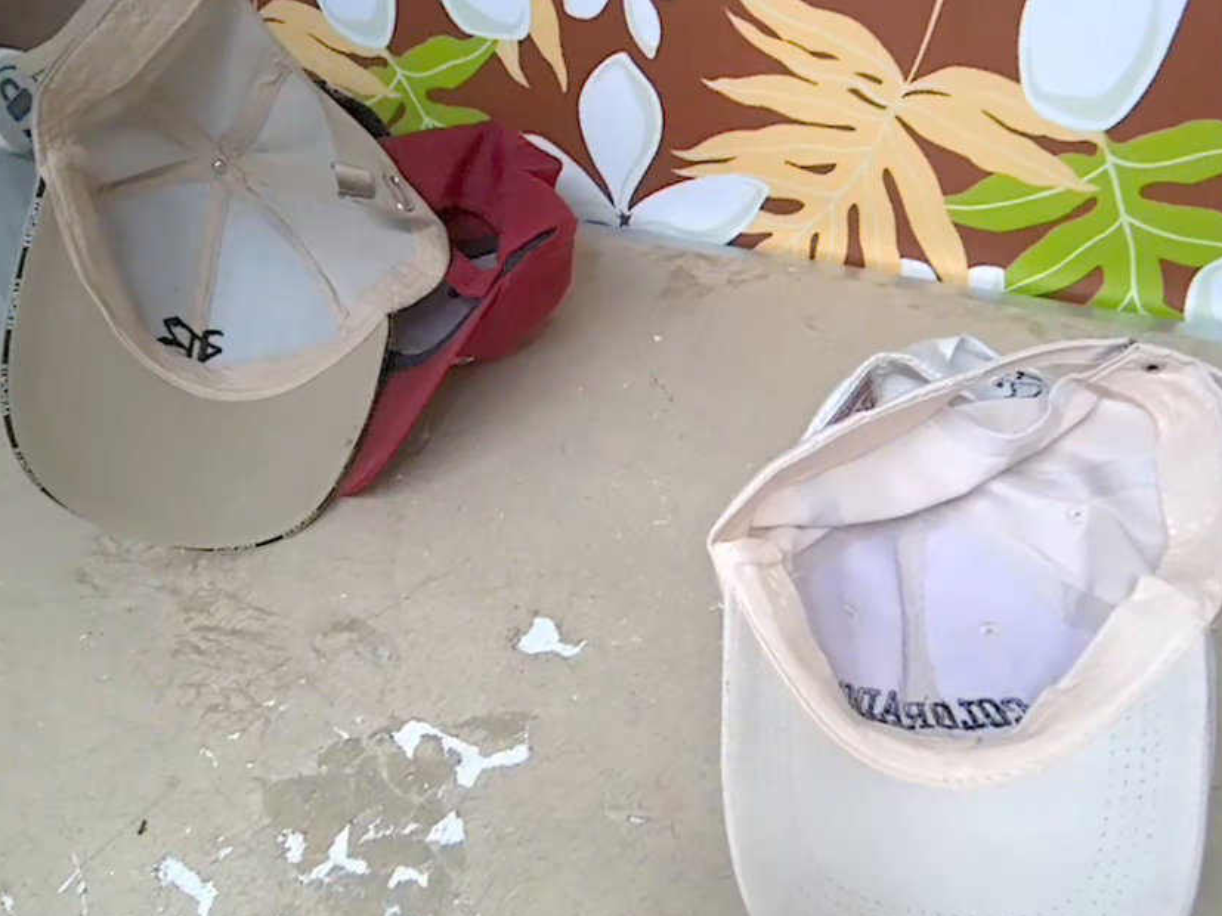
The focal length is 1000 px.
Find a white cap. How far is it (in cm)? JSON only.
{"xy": [977, 559], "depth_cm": 46.0}
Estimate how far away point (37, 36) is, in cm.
63.2
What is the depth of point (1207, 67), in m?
0.54
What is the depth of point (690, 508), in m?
0.52
